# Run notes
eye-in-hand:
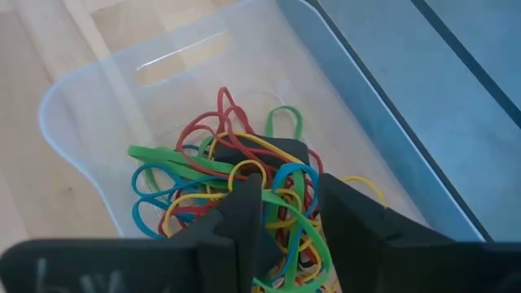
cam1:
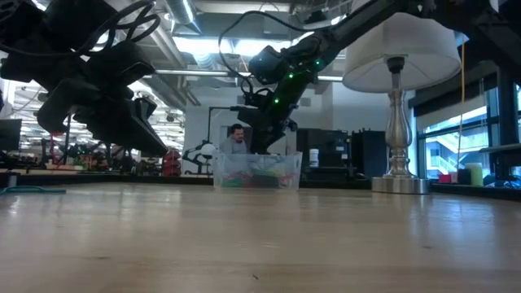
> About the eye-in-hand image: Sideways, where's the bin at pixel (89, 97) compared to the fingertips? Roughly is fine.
The side offset from the fingertips to the bin at pixel (89, 97) works out to 5 inches to the left.
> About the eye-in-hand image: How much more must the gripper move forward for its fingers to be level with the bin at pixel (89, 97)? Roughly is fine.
Projected onto the approach axis, the distance from the fingertips to the bin at pixel (89, 97) comes to 4 inches.
